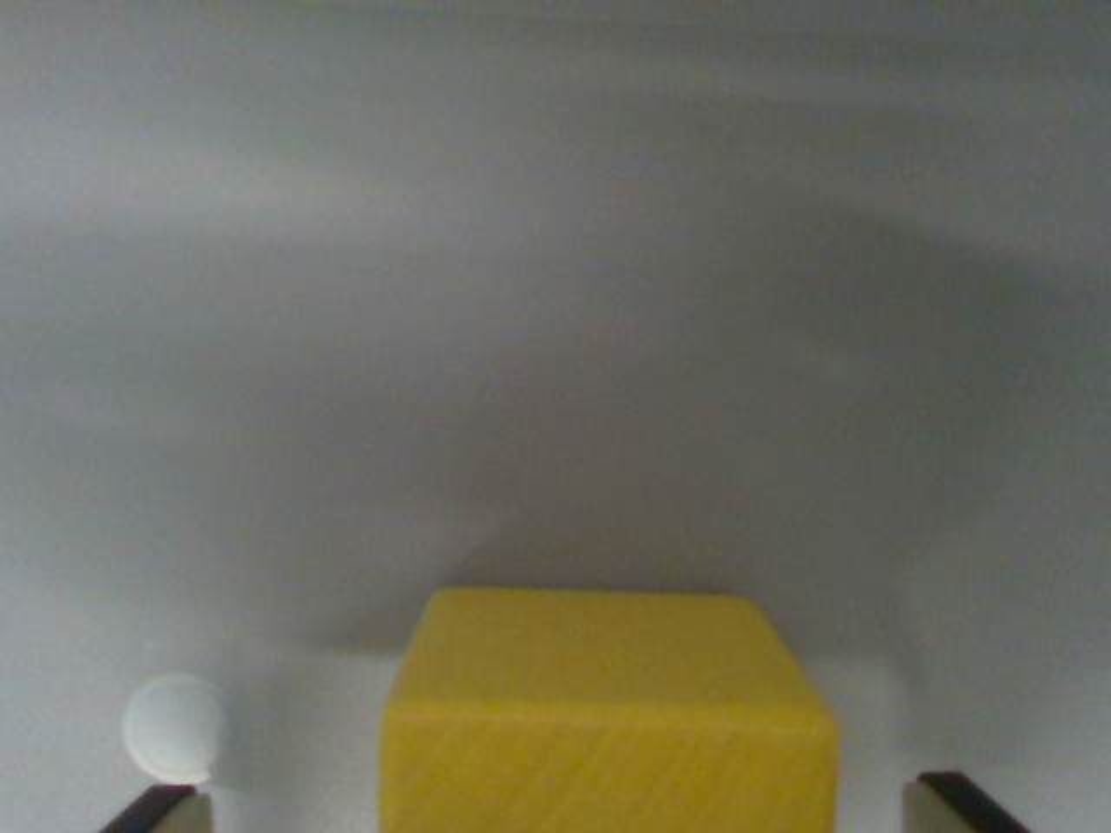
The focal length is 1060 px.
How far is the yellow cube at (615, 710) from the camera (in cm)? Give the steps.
Physical size ~ 4.3 cm
Edges: (386, 710), (827, 710)
Apparent size = 827 - 386 = 441 px
Distance from the camera = focal length * physical size / apparent size = 1060 * 4.3 / 441 = 10.3 cm
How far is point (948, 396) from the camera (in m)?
0.14
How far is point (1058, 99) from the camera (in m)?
0.13
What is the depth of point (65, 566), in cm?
14.2
